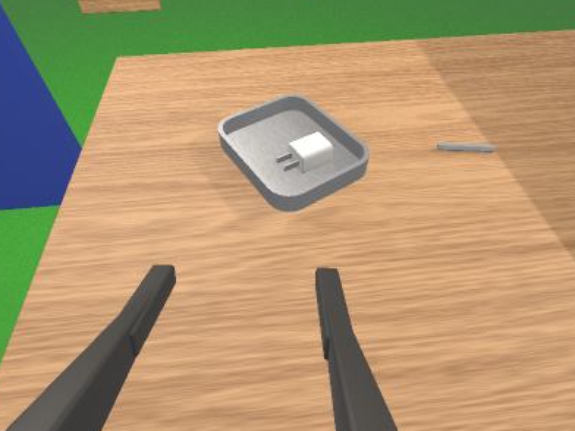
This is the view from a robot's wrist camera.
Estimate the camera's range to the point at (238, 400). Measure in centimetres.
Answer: The camera sees the point at (238, 400) at a depth of 21.6 cm.
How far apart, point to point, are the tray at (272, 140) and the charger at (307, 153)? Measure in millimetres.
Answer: The 3D distance between the tray at (272, 140) and the charger at (307, 153) comes to 61 mm.
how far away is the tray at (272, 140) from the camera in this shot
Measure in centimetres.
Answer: Looking through the camera, the tray at (272, 140) is about 36.9 cm away.
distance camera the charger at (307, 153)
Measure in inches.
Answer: Measured from the camera, the charger at (307, 153) is 12.7 in away.
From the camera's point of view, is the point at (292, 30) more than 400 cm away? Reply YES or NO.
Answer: NO
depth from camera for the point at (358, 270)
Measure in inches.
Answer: The point at (358, 270) has a depth from the camera of 10.8 in.
